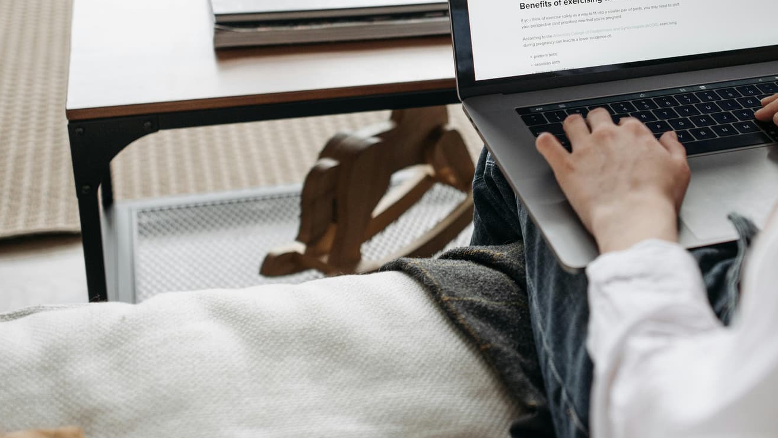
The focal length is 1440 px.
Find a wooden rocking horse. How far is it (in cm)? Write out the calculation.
Pixel: (368, 196)
Edge pixels: (262, 273), (457, 132)
Apparent span = √((457 - 262)² + (273 - 132)²) = 241 px
Physical span ≈ 27.7 cm
Distance = focal length · physical span / apparent span = 1440 · 27.7 / 241 = 165.5 cm
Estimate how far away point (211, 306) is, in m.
1.06
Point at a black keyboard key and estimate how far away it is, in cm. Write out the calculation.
Pixel: (725, 144)
Edge pixels: (685, 149), (767, 138)
Apparent span = √((767 - 685)² + (149 - 138)²) = 83 px
Physical span ≈ 6.8 cm
Distance = focal length · physical span / apparent span = 1440 · 6.8 / 83 = 118.0 cm
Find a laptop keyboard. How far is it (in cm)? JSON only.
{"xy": [689, 112], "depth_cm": 121.7}
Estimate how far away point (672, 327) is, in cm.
87.6
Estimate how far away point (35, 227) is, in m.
1.79
